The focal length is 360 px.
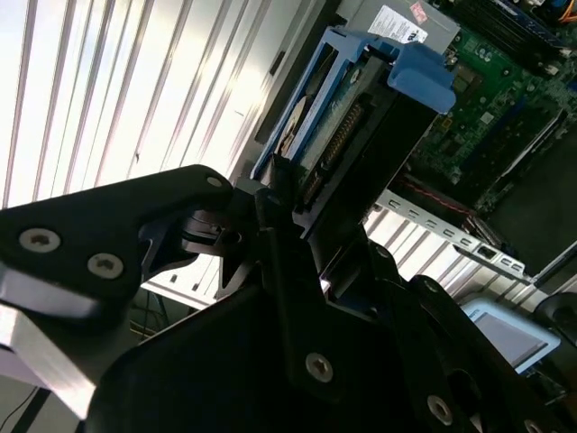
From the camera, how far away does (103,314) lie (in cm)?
6.4

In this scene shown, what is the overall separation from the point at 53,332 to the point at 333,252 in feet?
0.300

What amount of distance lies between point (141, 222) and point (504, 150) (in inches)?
17.83

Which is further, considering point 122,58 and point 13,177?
point 13,177

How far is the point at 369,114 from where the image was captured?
0.372 feet

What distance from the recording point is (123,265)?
0.070 metres

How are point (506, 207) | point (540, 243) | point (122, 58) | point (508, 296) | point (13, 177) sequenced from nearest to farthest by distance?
point (540, 243) < point (122, 58) < point (506, 207) < point (13, 177) < point (508, 296)

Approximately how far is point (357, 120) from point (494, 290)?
620 mm

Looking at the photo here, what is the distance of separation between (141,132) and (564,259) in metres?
0.527

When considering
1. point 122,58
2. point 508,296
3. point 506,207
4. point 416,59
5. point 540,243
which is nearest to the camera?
point 416,59

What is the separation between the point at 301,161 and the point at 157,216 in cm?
8.4

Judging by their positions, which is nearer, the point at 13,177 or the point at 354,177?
the point at 354,177

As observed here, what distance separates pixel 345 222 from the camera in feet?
0.420

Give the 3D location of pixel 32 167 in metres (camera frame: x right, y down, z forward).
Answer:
(-0.372, -0.070, 0.518)

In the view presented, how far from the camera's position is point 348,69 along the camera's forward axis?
0.480ft

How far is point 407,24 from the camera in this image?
274 millimetres

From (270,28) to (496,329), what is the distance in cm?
60.2

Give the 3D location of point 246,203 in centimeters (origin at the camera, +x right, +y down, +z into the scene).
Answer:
(-1.3, -0.4, 11.8)

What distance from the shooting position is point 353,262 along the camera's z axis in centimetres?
12.6

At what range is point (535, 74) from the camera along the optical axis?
414 millimetres

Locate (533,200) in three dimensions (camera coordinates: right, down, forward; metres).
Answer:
(0.317, -0.018, 0.455)

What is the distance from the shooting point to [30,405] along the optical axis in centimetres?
118.8
